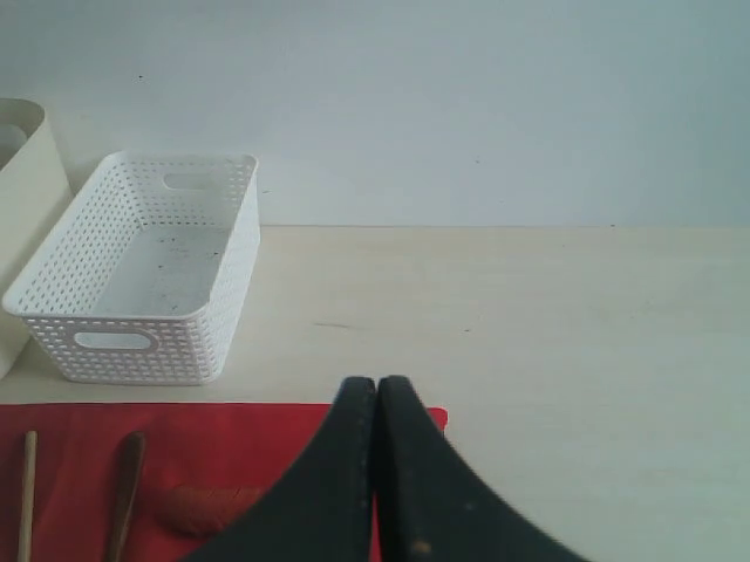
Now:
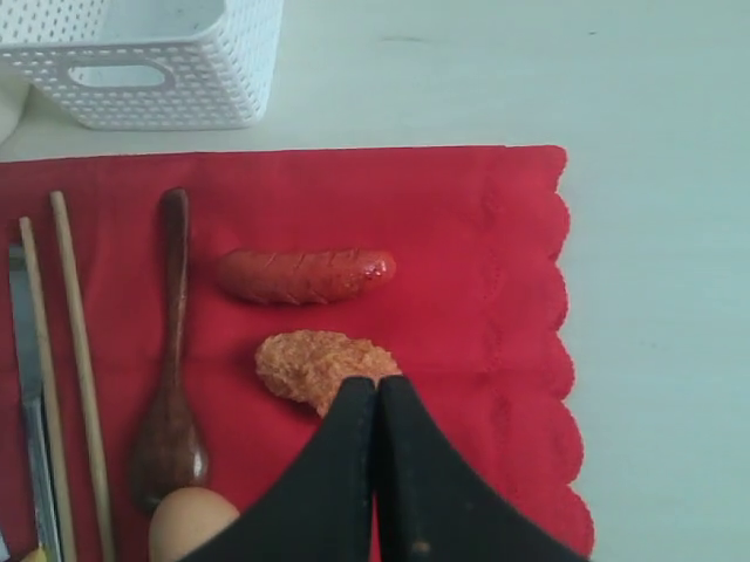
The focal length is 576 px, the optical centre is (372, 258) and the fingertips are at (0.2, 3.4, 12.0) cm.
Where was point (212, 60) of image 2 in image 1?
[191, 333]
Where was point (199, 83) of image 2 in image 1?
[176, 349]
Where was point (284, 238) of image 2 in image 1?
[223, 475]
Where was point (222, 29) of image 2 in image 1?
[204, 312]
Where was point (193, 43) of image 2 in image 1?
[181, 321]
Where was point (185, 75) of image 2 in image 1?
[167, 343]
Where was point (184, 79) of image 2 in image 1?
[165, 345]
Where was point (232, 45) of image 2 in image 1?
[208, 323]
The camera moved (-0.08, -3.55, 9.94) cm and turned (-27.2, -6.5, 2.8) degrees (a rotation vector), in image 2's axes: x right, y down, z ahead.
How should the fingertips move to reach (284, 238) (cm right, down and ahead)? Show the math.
Same point in image 1: (223, 475)
Lens distortion: small
Corrected for the turn = (223, 475) rotated by (27.2, 6.5, -2.8) degrees = (302, 195)
Disparity in y = 195 - 238 = -43 px
Pixels from centre = 195 - 258 = -63 px
Depth = (focal length · move down - pixels from centre · move ahead) / disparity = (576 · (-3.55) - (-63) · 9.94) / (-43) = (-2044.8 - (-626.22)) / (-43) = -1418.58 / (-43) = 33.0 cm
Right of the camera = (x - centre x) · depth / focal length = (284 - 372) · 33.0 / 576 = -5.0 cm
Down from the camera = (y - centre y) · depth / focal length = (238 - 258) · 33.0 / 576 = -1.1 cm
Offset = (right, down, depth) - fingertips = (-5.0, -1.1, 33.0) - (0.2, 3.4, 12.0) = (-5.2, -4.5, 21.0) cm
Between the fingers? no
